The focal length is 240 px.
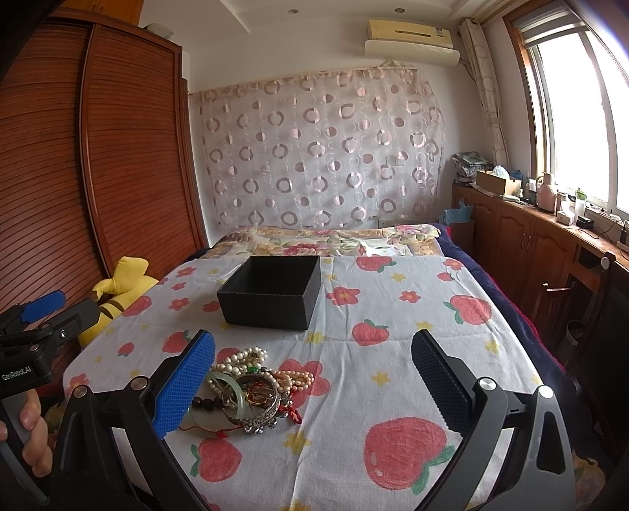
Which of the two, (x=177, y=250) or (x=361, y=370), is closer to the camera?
(x=361, y=370)

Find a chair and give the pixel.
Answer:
(601, 314)

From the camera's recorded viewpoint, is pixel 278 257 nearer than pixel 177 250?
Yes

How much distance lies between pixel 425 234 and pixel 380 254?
1.140 feet

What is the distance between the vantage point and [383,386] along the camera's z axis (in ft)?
0.738

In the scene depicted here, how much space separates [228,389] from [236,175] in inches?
88.56

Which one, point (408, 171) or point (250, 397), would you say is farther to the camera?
point (408, 171)

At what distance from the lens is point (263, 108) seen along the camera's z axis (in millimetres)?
1833

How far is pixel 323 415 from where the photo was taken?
0.201 m

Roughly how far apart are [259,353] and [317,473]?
0.508 ft

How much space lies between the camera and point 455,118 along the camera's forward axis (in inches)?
65.52

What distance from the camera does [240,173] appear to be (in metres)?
2.116

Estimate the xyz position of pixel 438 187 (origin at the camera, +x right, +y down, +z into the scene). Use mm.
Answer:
(1171, -726, 1972)

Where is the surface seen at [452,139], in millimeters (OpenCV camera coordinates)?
(1297, -1173, 1761)

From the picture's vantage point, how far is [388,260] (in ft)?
1.617

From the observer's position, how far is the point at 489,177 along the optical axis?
53.45 inches

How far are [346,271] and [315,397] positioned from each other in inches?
11.06

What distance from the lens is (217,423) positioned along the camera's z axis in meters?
0.192
